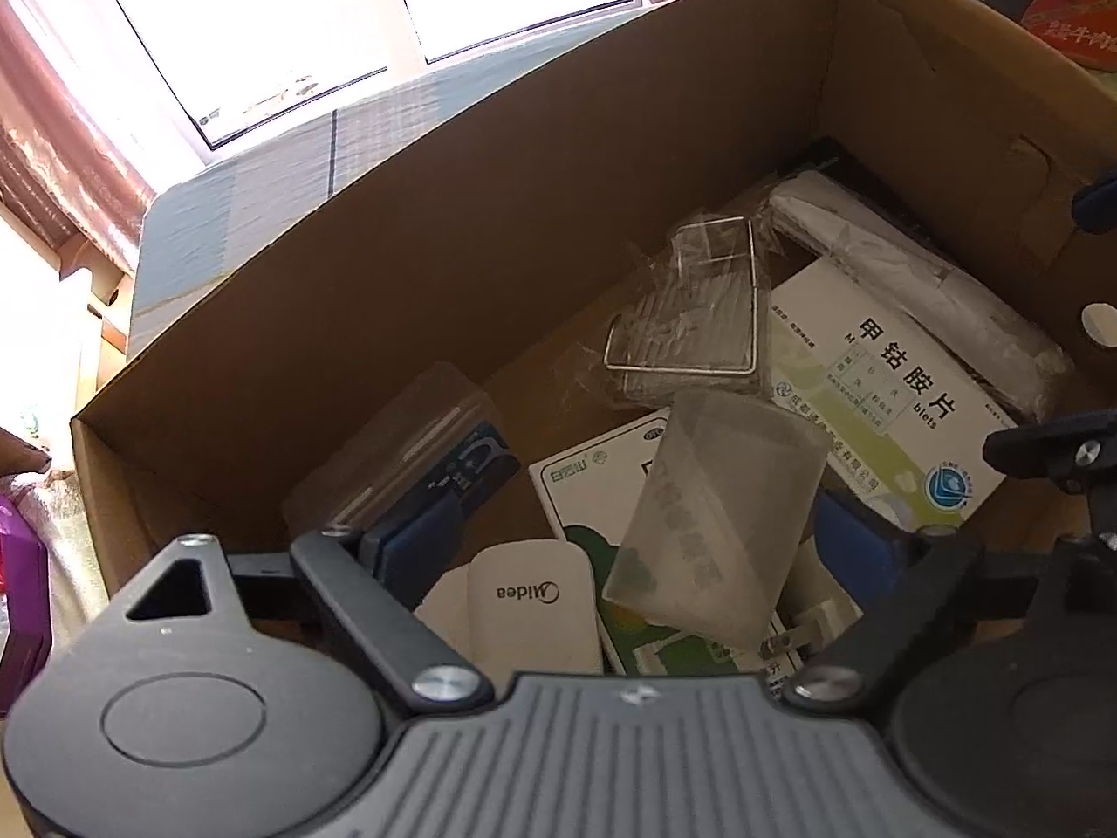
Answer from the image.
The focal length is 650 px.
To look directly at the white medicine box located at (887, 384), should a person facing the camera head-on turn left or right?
left

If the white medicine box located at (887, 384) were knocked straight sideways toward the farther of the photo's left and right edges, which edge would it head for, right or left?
left

